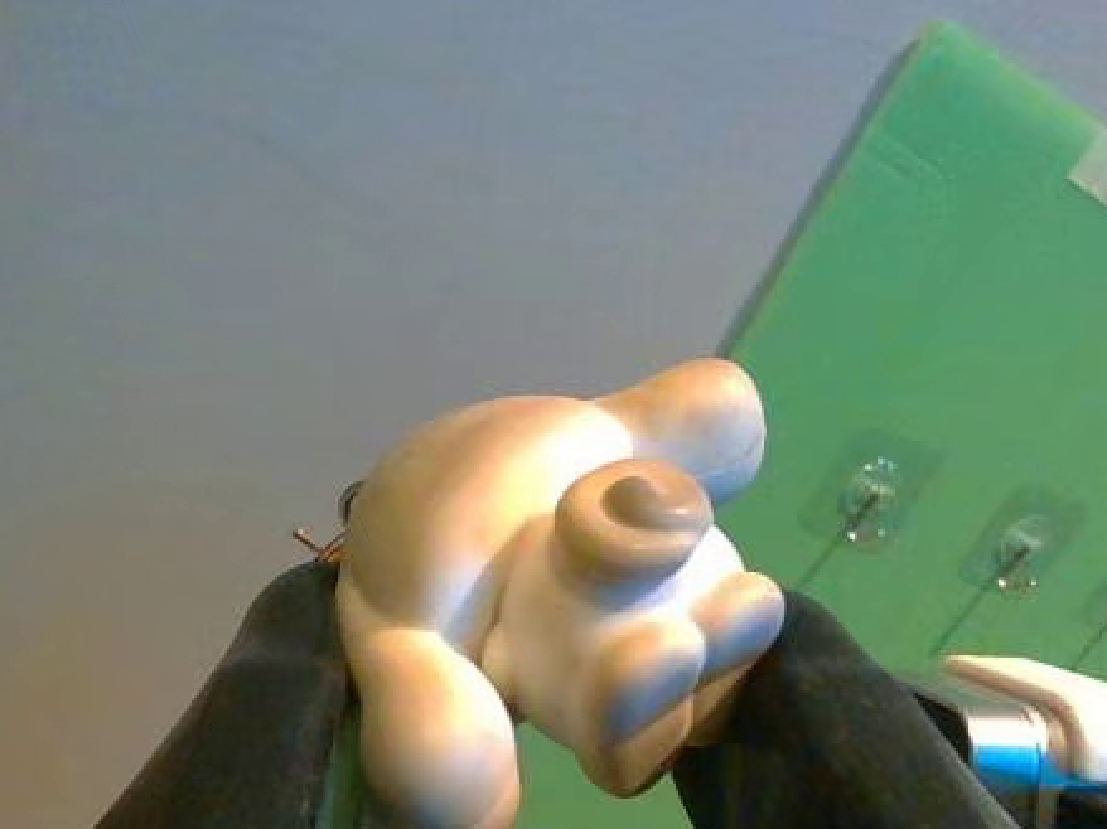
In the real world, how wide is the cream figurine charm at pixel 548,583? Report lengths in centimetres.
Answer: About 3.4 cm
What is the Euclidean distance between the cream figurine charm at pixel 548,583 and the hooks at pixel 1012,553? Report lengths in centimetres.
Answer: About 46.3 cm
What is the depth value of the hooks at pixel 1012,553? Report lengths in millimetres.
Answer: About 466 mm
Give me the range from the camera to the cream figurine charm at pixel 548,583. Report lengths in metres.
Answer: About 0.080 m
